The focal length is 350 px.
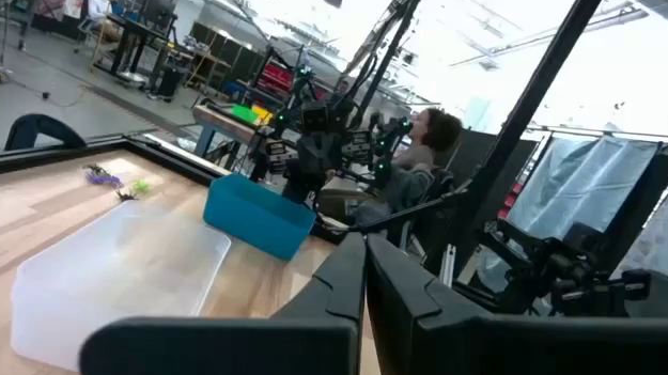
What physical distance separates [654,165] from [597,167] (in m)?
0.318

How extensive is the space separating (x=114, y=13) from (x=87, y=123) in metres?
2.563

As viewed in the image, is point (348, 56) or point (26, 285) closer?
point (26, 285)

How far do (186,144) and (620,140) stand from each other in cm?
283.2

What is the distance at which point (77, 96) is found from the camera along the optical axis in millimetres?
3668

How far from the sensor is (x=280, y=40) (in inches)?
185.32

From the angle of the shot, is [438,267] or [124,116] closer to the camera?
[438,267]

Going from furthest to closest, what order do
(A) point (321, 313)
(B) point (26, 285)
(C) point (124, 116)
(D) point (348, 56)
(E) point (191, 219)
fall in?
(D) point (348, 56)
(C) point (124, 116)
(E) point (191, 219)
(B) point (26, 285)
(A) point (321, 313)

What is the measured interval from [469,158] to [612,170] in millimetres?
1759

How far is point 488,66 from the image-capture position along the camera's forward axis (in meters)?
4.321

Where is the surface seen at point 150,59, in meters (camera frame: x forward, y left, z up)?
(4.951, 2.636, 1.838)

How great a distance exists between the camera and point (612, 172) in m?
2.211

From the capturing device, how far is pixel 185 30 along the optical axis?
15.837 feet

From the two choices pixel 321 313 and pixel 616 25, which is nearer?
pixel 321 313

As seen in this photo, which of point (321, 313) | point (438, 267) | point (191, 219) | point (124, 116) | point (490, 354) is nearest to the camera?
point (490, 354)

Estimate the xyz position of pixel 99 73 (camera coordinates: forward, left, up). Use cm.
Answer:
(491.1, 333.5, 162.9)

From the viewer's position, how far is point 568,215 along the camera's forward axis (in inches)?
93.50

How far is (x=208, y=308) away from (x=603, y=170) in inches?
107.13

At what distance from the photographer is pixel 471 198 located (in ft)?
2.489

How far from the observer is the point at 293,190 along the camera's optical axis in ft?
2.409

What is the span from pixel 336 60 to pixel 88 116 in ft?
9.568

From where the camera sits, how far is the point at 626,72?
2583 millimetres

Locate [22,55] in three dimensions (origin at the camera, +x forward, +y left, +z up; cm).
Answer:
(422.2, 379.9, 161.8)
